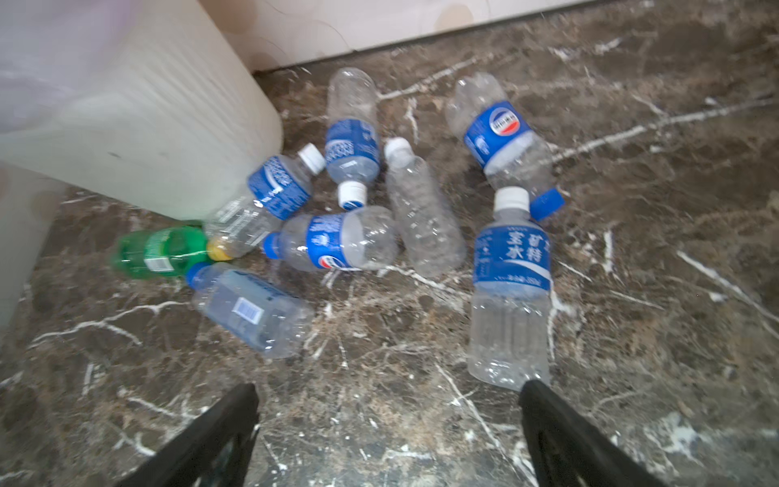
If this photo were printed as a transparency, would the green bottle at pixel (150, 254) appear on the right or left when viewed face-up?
left
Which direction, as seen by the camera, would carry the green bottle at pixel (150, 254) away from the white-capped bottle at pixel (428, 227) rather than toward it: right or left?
left
